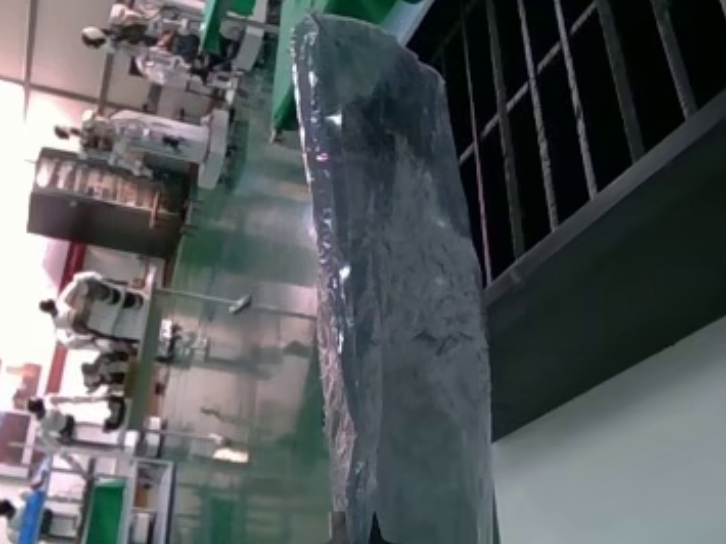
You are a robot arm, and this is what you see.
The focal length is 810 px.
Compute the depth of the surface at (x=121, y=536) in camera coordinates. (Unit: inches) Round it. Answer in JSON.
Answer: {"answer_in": 252}
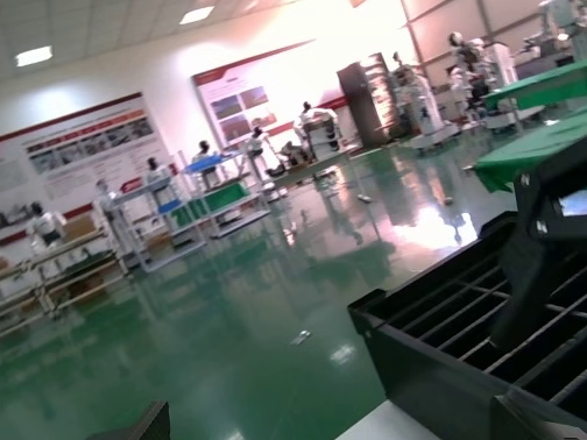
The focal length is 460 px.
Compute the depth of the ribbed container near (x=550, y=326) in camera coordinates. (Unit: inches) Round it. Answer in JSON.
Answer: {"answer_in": 19}
